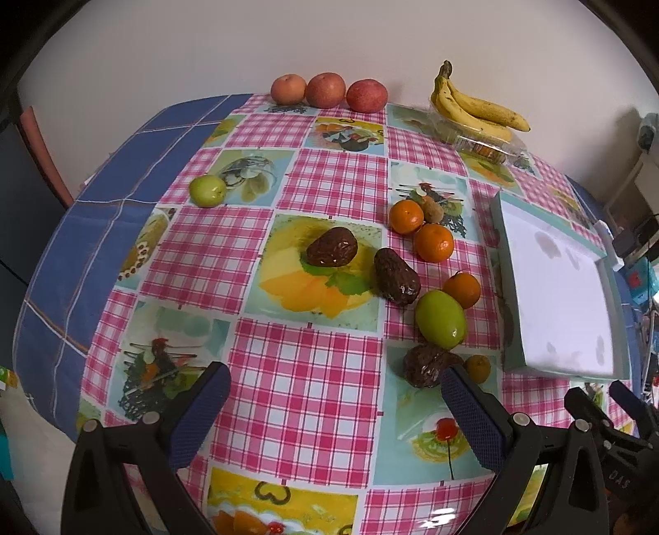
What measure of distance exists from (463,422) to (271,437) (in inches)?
5.43

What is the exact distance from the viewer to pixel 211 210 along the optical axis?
0.842ft

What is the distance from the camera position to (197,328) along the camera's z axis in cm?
19.5

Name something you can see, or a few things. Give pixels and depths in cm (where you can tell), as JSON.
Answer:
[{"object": "small brownish-yellow fruit", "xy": [478, 367], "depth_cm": 17.4}, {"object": "kiwi", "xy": [433, 209], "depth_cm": 25.1}, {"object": "small green fruit", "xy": [207, 190], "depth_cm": 23.4}, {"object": "clear plastic box", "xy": [490, 144]}, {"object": "dark avocado", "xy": [424, 366], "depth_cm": 16.4}, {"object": "checked tablecloth", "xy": [297, 395], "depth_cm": 17.7}]

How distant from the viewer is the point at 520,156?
0.39 metres

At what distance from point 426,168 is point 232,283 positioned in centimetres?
29.0

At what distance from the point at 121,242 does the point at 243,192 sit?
0.570 ft

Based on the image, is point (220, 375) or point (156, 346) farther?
point (156, 346)

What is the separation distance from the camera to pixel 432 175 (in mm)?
303

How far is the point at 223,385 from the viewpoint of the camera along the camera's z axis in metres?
0.09

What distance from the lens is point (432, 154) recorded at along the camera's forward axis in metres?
0.33

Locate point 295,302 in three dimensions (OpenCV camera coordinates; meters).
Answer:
(-0.032, 0.011, 0.213)

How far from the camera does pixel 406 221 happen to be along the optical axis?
0.23 m

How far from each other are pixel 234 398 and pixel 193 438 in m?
0.12

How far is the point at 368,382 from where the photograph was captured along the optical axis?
18.4 centimetres

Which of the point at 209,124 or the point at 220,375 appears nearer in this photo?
the point at 220,375

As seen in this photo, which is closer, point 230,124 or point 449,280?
point 449,280

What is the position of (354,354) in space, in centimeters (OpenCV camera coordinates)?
(1.6, 5.1, 19.5)
